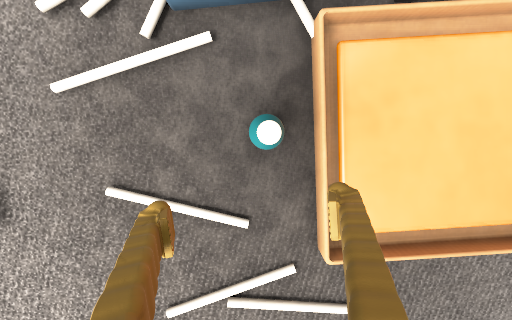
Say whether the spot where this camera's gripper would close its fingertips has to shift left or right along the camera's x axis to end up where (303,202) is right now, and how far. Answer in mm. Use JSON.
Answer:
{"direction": "right", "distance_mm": 87}

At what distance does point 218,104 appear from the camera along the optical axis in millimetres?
399

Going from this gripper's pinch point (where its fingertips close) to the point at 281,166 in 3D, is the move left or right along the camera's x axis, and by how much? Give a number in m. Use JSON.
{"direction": "right", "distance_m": 0.048}

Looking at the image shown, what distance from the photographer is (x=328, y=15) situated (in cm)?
34.4

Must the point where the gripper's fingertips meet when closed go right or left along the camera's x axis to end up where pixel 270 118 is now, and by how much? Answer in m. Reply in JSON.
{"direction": "right", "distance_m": 0.024}

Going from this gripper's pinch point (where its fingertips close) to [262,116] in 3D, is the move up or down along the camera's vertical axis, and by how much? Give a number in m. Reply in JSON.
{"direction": "up", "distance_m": 0.105}

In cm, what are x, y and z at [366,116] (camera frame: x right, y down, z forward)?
(17.1, -6.7, 37.9)

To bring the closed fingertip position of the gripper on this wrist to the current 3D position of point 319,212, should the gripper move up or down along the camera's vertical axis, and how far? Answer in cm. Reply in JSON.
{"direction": "down", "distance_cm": 3.8}

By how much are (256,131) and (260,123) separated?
0.036ft

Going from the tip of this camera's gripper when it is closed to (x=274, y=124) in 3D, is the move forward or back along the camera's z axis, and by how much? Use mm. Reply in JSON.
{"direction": "forward", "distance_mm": 45}

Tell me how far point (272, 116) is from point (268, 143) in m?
0.056

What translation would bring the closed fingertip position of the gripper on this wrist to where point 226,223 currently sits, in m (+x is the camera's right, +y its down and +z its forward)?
(-0.044, 0.058, 0.182)

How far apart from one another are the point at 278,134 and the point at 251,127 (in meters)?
0.055

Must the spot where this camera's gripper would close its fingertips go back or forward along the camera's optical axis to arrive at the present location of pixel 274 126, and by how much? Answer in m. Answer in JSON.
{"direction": "forward", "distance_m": 0.045}

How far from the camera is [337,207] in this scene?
0.609 feet

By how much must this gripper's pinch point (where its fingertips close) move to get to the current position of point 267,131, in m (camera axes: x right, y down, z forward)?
(0.018, -0.080, 0.046)

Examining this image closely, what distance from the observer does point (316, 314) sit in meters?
0.450

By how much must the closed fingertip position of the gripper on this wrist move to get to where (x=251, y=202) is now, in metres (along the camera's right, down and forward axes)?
(-0.003, 0.025, 0.192)

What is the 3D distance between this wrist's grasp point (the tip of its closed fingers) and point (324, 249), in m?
0.212

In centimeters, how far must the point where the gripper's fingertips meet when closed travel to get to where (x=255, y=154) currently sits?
19.0
